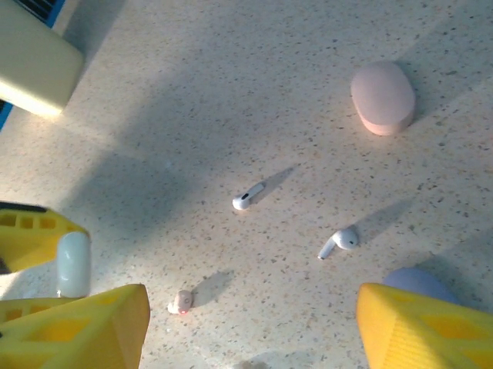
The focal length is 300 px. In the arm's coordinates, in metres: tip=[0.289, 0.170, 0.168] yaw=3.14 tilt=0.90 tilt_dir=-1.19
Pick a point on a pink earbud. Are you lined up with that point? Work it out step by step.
Pink earbud: at (182, 301)
Going straight down, the gripper lands at: (342, 298)
Gap right in the image ≈ -0.140 m
Gap up in the image ≈ 0.000 m
Image right, in the arm's axes = (cos(yaw), sin(yaw)) = (cos(3.14), sin(3.14)) = (-1.000, 0.002)
Image up, in the arm's axes = (-sin(yaw), cos(yaw)) = (-0.002, -1.000)
Move = gap right × image right + gap up × image up = -0.140 × (-1.000, 0.002) + 0.000 × (-0.002, -1.000) = (0.140, 0.000) m
Goal = tip + move = (0.289, 0.170) + (0.140, 0.000) = (0.429, 0.170) m
Length of the move = √(0.140² + 0.000²) = 0.140 m
Lined up (within 0.02 m)? 0.140 ≥ 0.02, so no
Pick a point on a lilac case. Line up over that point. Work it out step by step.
Lilac case: at (416, 283)
Going straight down, the gripper lands at: (342, 298)
Gap right in the image ≈ 0.051 m
Gap up in the image ≈ 0.009 m
Image right, in the arm's axes = (cos(yaw), sin(yaw)) = (cos(3.14), sin(3.14)) = (-1.000, 0.002)
Image up, in the arm's axes = (-sin(yaw), cos(yaw)) = (-0.002, -1.000)
Move = gap right × image right + gap up × image up = 0.051 × (-1.000, 0.002) + 0.009 × (-0.002, -1.000) = (-0.051, -0.009) m
Goal = tip + move = (0.289, 0.170) + (-0.051, -0.009) = (0.238, 0.161) m
Length of the move = √((-0.051)² + (-0.009)²) = 0.052 m
Already lined up (within 0.02 m)? 0.052 ≥ 0.02, so no
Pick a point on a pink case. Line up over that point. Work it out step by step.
Pink case: at (383, 98)
Going straight down, the gripper lands at: (342, 298)
Gap right in the image ≈ 0.053 m
Gap up in the image ≈ 0.144 m
Image right, in the arm's axes = (cos(yaw), sin(yaw)) = (cos(3.14), sin(3.14)) = (-1.000, 0.002)
Image up, in the arm's axes = (-sin(yaw), cos(yaw)) = (-0.002, -1.000)
Move = gap right × image right + gap up × image up = 0.053 × (-1.000, 0.002) + 0.144 × (-0.002, -1.000) = (-0.053, -0.144) m
Goal = tip + move = (0.289, 0.170) + (-0.053, -0.144) = (0.236, 0.026) m
Length of the move = √((-0.053)² + (-0.144)²) = 0.153 m
Already lined up (within 0.02 m)? 0.153 ≥ 0.02, so no
